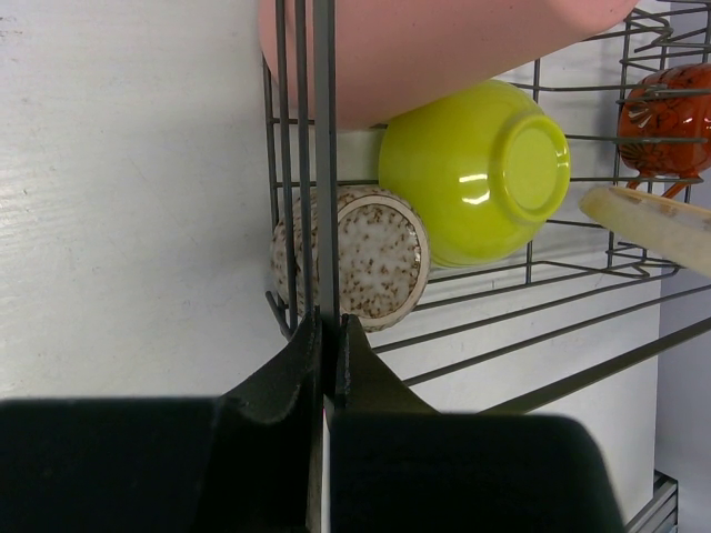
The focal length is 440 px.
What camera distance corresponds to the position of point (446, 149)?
20.8cm

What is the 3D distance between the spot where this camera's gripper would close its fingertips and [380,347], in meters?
0.139

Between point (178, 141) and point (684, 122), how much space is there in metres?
0.342

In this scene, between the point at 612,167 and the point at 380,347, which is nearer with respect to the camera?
the point at 380,347

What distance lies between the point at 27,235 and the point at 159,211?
52 millimetres

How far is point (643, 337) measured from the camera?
18.84 inches

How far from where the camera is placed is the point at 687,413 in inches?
21.24

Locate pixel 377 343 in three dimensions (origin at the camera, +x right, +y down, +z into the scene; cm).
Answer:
(1.5, 4.8, 28.3)

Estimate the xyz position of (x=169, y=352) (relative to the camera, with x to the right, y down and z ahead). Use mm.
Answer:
(-92, 41, 216)

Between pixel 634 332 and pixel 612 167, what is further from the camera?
pixel 634 332

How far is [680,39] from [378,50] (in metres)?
0.419

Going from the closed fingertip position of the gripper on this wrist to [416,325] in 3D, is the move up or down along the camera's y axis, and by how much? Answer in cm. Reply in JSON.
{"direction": "down", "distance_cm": 2.1}

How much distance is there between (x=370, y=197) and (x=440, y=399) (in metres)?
0.193

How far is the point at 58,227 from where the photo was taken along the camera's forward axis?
18.4 cm

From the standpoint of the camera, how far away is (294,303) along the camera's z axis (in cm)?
18.8

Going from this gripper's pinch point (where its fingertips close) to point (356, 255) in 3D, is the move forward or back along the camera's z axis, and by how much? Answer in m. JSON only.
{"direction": "forward", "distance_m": 0.043}

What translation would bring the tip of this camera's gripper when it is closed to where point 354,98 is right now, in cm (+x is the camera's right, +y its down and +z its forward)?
(0.6, -8.4, 2.0)

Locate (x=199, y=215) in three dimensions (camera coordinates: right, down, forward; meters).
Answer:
(-0.076, -0.026, 0.213)

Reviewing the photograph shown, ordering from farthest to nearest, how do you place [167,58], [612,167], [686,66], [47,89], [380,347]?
[612,167]
[686,66]
[380,347]
[167,58]
[47,89]

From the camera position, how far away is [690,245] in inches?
7.42

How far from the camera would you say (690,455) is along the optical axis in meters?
0.554

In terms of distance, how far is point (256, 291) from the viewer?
0.234 meters

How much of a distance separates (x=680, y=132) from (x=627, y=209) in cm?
15.4

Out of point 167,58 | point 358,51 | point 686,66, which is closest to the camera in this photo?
point 358,51

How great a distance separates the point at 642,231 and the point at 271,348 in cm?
20.0

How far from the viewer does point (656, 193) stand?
431 millimetres

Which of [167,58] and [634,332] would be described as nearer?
[167,58]
